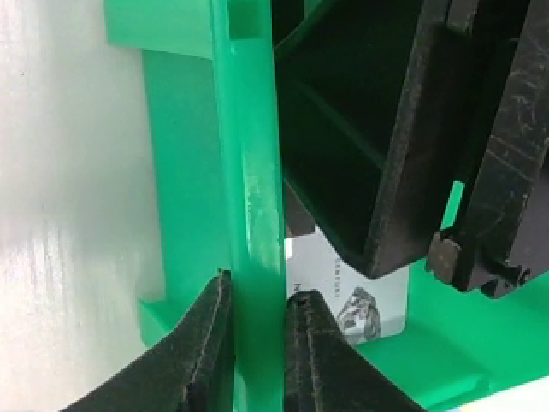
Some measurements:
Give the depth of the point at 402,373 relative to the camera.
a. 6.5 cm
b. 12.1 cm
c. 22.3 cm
c
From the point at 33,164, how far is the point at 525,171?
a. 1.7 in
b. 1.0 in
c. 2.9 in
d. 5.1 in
d
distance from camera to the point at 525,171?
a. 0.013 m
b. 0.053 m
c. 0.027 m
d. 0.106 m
d
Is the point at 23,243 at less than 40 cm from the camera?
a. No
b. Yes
b
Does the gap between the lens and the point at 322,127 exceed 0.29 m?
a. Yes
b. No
b
